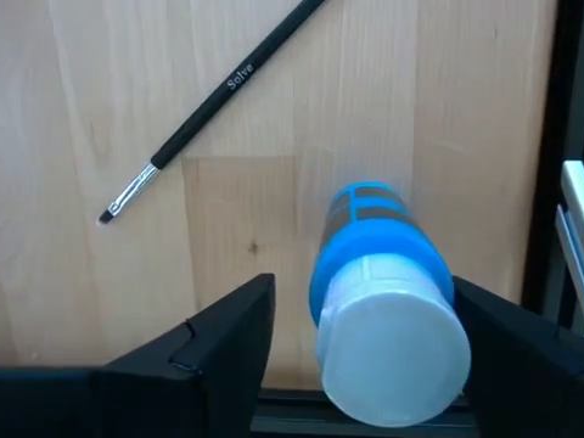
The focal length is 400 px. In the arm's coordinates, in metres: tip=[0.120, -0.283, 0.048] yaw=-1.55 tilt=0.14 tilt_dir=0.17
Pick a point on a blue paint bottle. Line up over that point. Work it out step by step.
Blue paint bottle: pixel (380, 309)
Where the gripper would land: (356, 291)
Gap right in the image ~ 0.001 m
Gap up in the image ~ 0.014 m (measured in the arm's xy plane; from this camera angle, the point appears below the landing spot)
Image right, in the arm's axes = (cos(yaw), sin(yaw)) = (cos(-1.55), sin(-1.55)) = (0.021, -1.000)
Image up, in the arm's axes = (-sin(yaw), cos(yaw)) = (1.000, 0.021)
Move = gap right * image right + gap up * image up = 0.001 * (0.021, -1.000) + 0.014 * (1.000, 0.021) = (0.014, -0.001) m
Target = tip + move = (0.120, -0.283) + (0.014, -0.001) = (0.134, -0.284) m
Length of the move = sqrt(0.014**2 + (-0.001)**2) = 0.014 m
Already lined up (within 0.02 m)? 0.014 < 0.02, so yes
